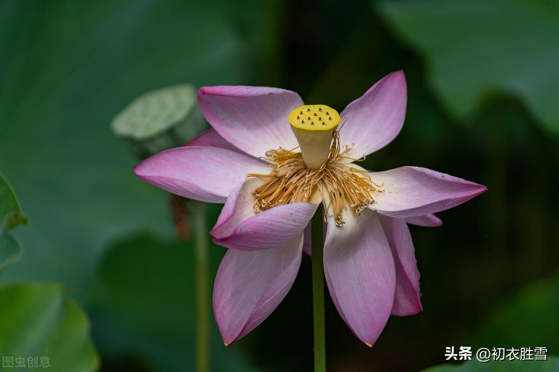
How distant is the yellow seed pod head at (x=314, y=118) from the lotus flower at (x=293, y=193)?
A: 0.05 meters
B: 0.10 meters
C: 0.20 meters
A: 0.05 meters
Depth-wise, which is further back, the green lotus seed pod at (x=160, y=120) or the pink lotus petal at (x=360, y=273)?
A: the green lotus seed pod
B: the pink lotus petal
A: the green lotus seed pod
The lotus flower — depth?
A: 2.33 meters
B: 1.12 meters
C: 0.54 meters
C: 0.54 meters
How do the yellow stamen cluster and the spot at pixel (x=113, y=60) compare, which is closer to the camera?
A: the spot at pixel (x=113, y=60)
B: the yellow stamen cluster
B: the yellow stamen cluster
